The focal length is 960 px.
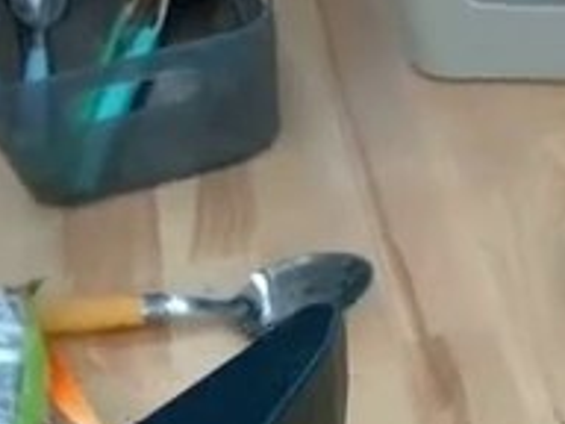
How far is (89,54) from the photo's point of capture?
53.7 cm

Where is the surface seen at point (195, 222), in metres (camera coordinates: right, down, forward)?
(-0.037, 0.004, 0.452)

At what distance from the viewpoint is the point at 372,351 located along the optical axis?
1.284 feet

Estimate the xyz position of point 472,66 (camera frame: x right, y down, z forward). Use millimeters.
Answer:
(96, -73, 472)

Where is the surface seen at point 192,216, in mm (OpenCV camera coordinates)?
(-38, 2, 454)

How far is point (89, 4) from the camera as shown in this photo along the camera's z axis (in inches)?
22.30

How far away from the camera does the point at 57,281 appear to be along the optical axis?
0.44 meters

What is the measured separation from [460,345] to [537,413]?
0.141 feet

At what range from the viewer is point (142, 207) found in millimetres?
462

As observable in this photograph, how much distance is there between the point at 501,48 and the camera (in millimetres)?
459

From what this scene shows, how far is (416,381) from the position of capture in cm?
37.9

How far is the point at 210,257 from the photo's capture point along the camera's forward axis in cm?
43.6

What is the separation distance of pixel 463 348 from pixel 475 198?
8.2 centimetres

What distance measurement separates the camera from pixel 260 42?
1.380 feet

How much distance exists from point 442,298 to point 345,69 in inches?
6.19
